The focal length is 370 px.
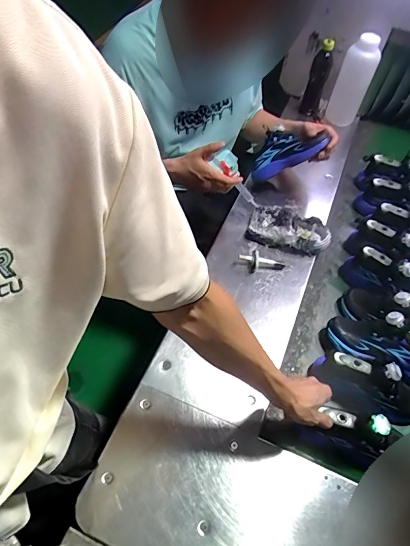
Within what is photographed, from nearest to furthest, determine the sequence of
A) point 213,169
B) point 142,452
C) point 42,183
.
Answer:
1. point 42,183
2. point 142,452
3. point 213,169

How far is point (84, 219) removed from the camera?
0.251 meters

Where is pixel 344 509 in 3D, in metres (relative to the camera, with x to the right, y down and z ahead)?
(0.227, 0.386, 0.610)

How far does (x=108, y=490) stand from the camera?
614 mm

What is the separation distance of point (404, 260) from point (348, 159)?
20.04 inches

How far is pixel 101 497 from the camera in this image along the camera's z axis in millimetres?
608

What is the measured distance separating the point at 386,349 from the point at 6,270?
2.317ft

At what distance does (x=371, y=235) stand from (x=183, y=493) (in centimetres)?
70.1

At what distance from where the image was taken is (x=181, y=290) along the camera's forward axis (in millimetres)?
363

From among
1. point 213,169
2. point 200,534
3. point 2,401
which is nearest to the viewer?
point 2,401

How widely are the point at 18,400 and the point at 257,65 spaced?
1119 mm

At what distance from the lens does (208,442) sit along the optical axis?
0.663 metres

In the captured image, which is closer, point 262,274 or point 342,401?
point 342,401

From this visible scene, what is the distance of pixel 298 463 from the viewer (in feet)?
2.121

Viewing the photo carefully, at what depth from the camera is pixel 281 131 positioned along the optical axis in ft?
3.122

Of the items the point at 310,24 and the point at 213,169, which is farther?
the point at 310,24

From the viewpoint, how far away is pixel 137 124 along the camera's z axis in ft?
0.857

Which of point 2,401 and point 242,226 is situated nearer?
point 2,401

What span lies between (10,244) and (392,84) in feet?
4.556

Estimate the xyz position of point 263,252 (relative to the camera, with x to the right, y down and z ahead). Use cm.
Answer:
(14.4, -5.1, 91.5)

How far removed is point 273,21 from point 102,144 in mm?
1156

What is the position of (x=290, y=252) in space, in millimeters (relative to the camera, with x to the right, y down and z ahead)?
(208, -49, 906)

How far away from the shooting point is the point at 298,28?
3.804 feet
